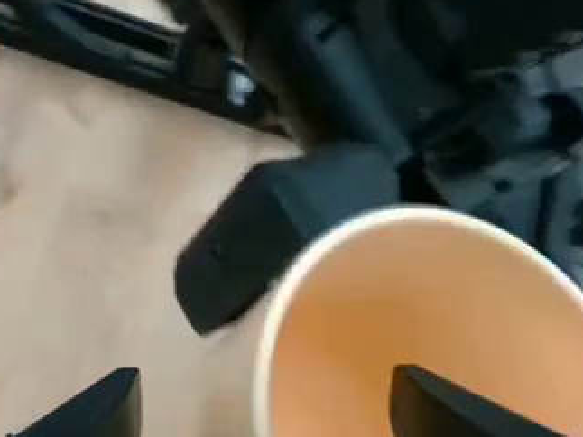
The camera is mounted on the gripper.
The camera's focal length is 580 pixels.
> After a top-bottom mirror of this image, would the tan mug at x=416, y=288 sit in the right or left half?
right
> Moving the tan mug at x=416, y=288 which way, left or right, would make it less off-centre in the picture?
left
